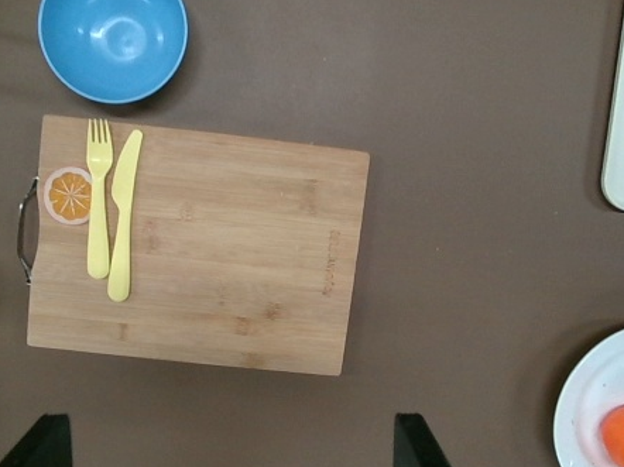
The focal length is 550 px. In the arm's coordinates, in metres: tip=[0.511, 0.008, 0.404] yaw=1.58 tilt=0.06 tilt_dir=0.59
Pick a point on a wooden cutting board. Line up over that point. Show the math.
Wooden cutting board: pixel (246, 223)
Spot straight below the gripper: (245, 226)
Gap right in the image ≈ 0.001 m
Gap up in the image ≈ 0.003 m
Image right, in the arm's axes = (cos(yaw), sin(yaw)) = (cos(1.58), sin(1.58)) = (-0.009, 1.000)
Image up, in the arm's axes = (-sin(yaw), cos(yaw)) = (-1.000, -0.009)
Move = gap right × image right + gap up × image up = 0.001 × (-0.009, 1.000) + 0.003 × (-1.000, -0.009) = (-0.003, 0.001) m
New position = tip + move = (0.511, 0.008) + (-0.003, 0.001) = (0.508, 0.009) m
Distance to move = √((-0.003)² + 0.001²) = 0.003 m
Lined up before the move (within 0.02 m)? 0.003 < 0.02, so yes
